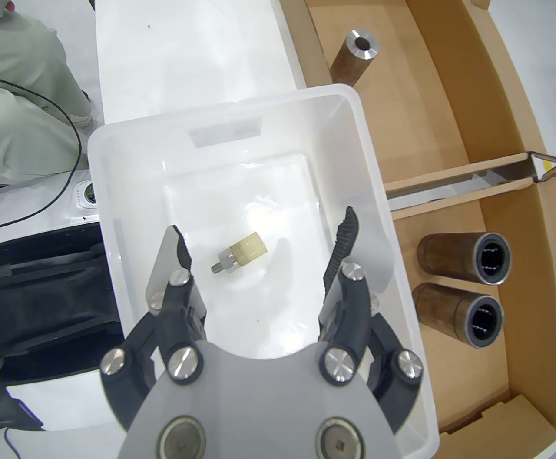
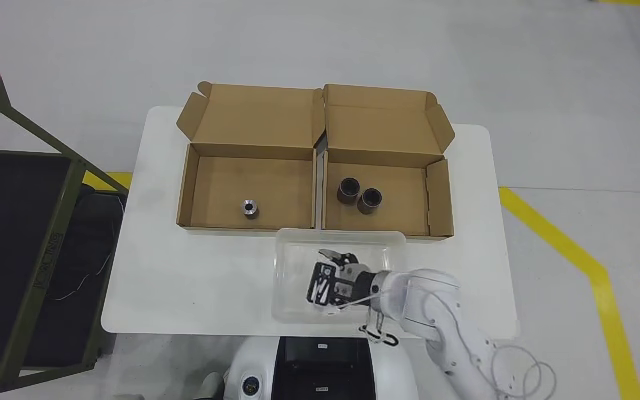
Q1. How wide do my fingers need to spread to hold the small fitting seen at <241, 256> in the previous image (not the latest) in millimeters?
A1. roughly 24 mm

